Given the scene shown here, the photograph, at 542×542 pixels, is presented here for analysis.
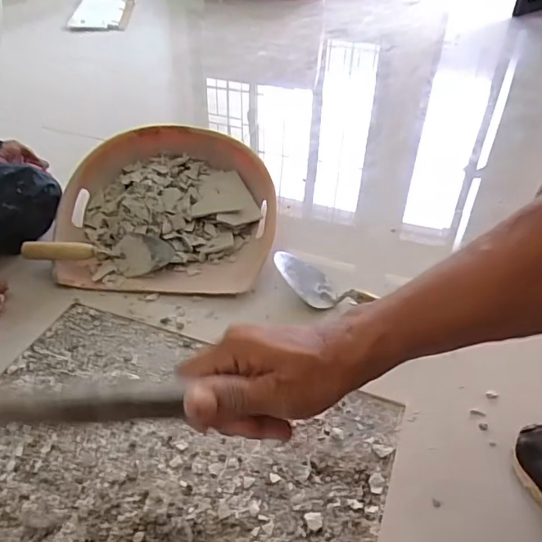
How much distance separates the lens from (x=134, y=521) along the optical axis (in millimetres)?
612

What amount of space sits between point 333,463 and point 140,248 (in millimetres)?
517

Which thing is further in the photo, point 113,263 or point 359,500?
point 113,263

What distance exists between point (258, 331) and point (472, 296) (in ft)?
0.517

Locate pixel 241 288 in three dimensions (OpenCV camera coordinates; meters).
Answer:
(-0.054, 0.033, 0.930)

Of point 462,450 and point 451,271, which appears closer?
point 451,271

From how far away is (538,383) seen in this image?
30.57 inches

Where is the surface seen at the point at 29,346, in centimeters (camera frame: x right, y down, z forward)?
(-39.7, 12.5, 82.3)

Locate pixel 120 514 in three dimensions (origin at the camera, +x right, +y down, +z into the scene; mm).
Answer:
(-186, 302, 620)

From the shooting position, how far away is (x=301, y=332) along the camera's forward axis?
1.164ft

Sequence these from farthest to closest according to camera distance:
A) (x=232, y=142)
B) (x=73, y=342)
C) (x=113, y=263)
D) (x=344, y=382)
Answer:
(x=232, y=142), (x=113, y=263), (x=73, y=342), (x=344, y=382)

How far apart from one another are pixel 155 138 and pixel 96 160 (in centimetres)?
13.6

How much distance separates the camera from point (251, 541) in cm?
60.3

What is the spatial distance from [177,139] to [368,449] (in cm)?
73.9

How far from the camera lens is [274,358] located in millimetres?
334

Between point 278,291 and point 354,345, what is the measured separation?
0.590 meters

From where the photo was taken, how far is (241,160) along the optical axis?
3.509 feet

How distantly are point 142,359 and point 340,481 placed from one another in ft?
1.179

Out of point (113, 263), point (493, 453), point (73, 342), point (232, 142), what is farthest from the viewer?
point (232, 142)

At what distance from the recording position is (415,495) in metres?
0.645

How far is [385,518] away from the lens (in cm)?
62.4

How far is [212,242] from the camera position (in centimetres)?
100.4

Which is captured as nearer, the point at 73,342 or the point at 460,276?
the point at 460,276
